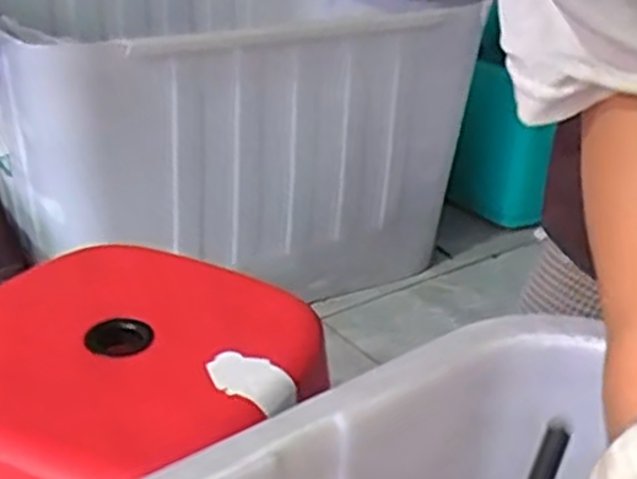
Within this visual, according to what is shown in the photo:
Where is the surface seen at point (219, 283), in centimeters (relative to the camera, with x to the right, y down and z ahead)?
(-7.7, 3.4, 64.3)

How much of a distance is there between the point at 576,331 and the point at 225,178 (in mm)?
655

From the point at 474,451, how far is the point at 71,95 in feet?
2.074

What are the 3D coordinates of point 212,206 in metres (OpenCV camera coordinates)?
(-0.132, -0.041, 1.029)

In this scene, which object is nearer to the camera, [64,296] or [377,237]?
[64,296]

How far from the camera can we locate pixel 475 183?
1.418 m

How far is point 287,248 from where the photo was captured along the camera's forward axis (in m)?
1.114

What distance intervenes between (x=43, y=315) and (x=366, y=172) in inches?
24.10

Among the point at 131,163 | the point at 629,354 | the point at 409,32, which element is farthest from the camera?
the point at 409,32

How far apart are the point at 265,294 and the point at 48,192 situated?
461 millimetres

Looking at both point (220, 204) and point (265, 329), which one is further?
point (220, 204)

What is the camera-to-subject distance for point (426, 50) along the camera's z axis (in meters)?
1.092

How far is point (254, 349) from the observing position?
1.868 feet

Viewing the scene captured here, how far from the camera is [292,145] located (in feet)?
3.402

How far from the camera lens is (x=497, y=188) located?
4.689ft

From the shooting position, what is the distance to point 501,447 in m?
0.420

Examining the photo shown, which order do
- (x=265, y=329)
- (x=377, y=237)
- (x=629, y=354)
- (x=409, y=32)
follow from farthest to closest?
(x=377, y=237) → (x=409, y=32) → (x=265, y=329) → (x=629, y=354)

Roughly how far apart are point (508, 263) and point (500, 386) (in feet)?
3.200

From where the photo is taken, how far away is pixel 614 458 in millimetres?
288

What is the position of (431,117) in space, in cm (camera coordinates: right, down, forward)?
(15.7, -17.0, 115.5)

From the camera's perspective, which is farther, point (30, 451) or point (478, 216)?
point (478, 216)

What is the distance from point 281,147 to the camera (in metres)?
1.032

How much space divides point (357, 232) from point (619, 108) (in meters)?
0.831
